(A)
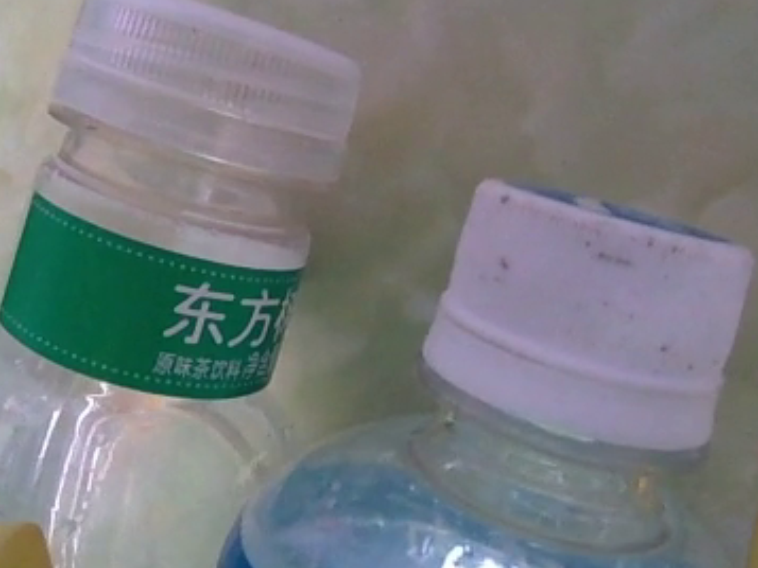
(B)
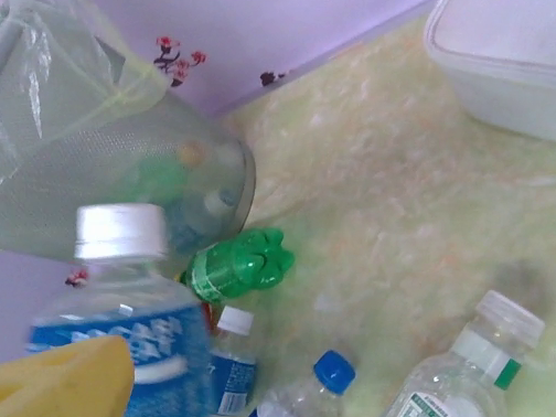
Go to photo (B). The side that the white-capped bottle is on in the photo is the right.
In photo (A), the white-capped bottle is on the left.
